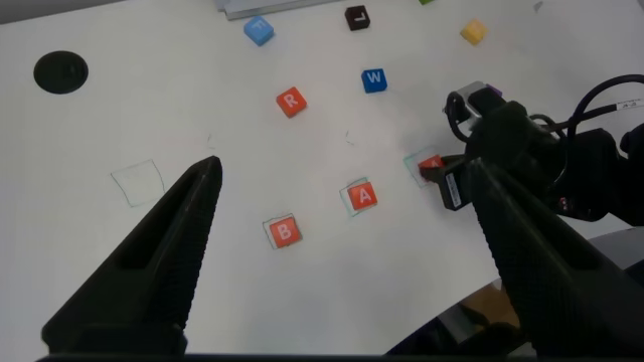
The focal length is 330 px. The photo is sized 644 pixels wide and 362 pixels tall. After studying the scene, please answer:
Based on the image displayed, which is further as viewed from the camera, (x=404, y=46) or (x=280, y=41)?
(x=404, y=46)

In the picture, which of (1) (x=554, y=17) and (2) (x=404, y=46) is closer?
(2) (x=404, y=46)

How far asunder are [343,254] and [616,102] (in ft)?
1.882

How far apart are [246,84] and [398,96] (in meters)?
0.224

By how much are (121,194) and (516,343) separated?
0.572 metres

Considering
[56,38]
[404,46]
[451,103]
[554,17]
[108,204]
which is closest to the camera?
[451,103]

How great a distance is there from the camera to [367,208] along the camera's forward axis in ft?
1.443

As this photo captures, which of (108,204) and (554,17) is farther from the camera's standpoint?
(554,17)

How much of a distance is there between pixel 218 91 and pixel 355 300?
1.073 ft

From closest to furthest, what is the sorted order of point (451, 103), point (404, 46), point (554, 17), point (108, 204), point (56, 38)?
1. point (451, 103)
2. point (108, 204)
3. point (56, 38)
4. point (404, 46)
5. point (554, 17)

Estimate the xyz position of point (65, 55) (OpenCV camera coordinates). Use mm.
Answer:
(-315, -156, 404)

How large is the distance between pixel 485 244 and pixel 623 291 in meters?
0.432

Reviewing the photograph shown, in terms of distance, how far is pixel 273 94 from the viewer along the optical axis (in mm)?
448

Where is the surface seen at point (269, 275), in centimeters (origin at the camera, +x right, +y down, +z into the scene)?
(-5.7, 11.6, 39.8)

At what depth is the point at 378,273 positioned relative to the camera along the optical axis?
42.5cm

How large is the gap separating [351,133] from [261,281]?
0.759 feet

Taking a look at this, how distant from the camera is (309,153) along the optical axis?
44.1 centimetres

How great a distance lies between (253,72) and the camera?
449 millimetres

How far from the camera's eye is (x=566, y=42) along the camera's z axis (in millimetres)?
580

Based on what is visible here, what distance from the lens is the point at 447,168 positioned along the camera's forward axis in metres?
0.370

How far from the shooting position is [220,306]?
379 mm

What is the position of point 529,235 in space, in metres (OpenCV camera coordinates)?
(0.060, 0.016, 0.091)

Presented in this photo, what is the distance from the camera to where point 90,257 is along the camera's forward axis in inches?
14.34
